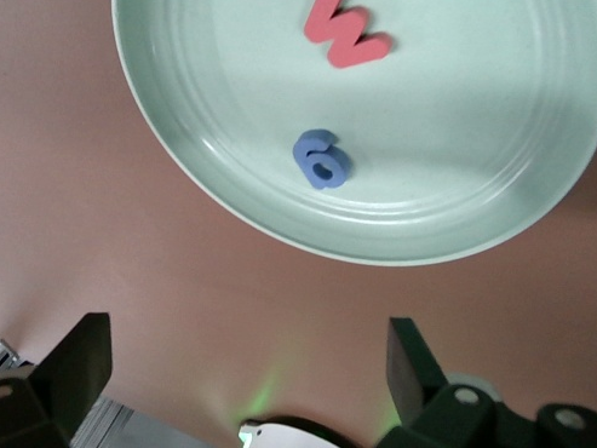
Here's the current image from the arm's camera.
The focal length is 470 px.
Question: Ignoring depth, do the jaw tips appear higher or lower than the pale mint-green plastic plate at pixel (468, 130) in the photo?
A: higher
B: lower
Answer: B

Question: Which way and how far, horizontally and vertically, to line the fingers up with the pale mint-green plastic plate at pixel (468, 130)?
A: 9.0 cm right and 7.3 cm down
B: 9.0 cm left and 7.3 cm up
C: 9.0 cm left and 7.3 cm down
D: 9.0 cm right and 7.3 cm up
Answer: D

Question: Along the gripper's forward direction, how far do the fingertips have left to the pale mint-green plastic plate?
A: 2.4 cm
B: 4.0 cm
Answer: B

